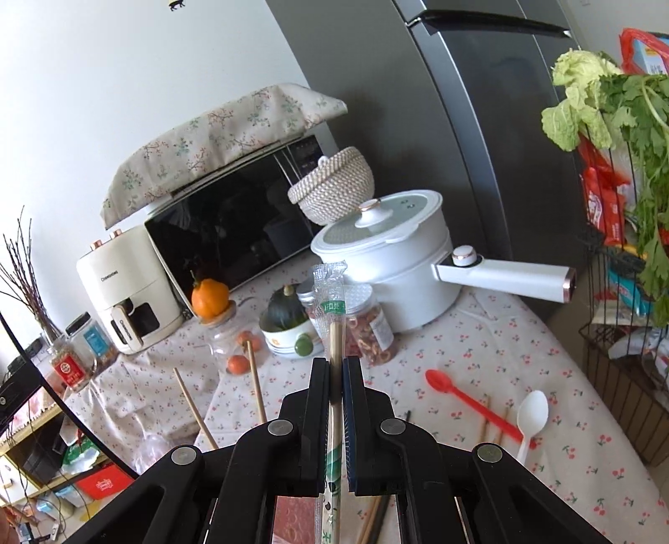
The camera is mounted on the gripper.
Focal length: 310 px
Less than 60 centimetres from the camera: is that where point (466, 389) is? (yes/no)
Yes.
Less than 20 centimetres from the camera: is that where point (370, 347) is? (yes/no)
No.
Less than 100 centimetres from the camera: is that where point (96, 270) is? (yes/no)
Yes.
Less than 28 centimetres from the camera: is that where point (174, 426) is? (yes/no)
No.
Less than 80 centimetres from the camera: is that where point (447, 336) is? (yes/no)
Yes.
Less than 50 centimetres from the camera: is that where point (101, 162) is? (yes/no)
No.
